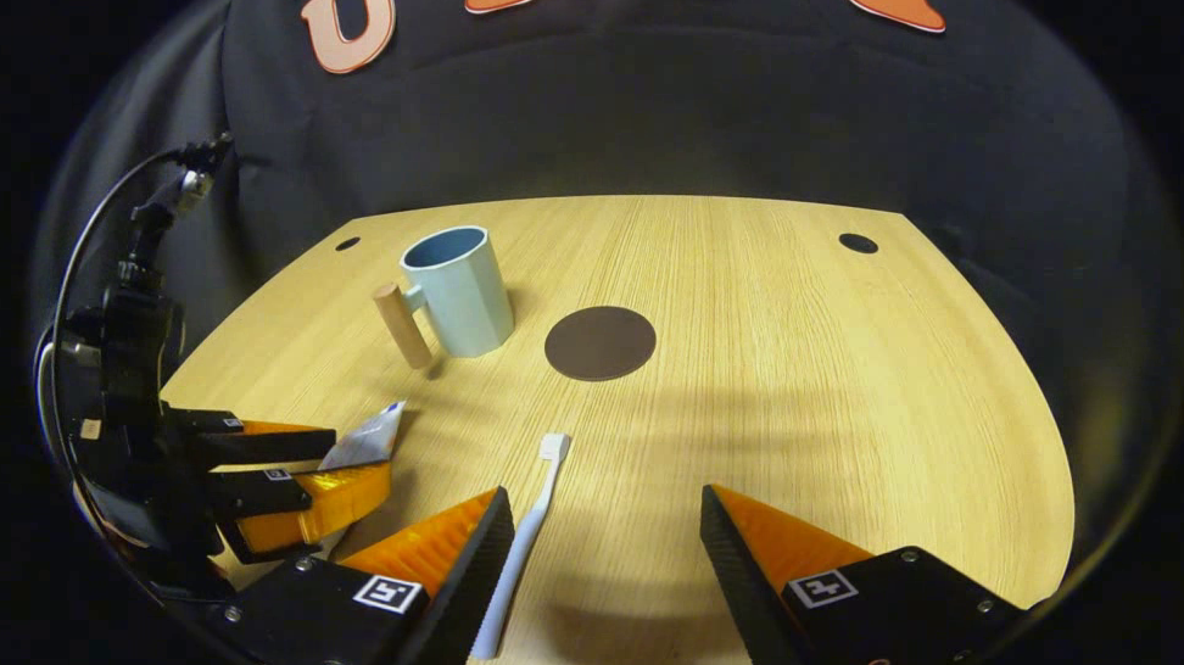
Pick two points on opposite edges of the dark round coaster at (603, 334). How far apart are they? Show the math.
Real span: about 8.3 cm
Edges: (545, 354), (654, 332)
Apparent span = sqrt((654 - 545)^2 + (354 - 332)^2) = 111 px
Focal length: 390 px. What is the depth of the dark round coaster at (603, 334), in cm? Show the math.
Depth = focal length * real span / apparent span = 390 * 8.3 / 111 = 29.2 cm
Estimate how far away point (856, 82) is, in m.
0.28
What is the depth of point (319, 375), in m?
0.30
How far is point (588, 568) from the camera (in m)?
0.16
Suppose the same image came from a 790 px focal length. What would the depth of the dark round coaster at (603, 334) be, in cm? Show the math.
Depth = focal length * real span / apparent span = 790 * 8.3 / 111 = 59.1 cm
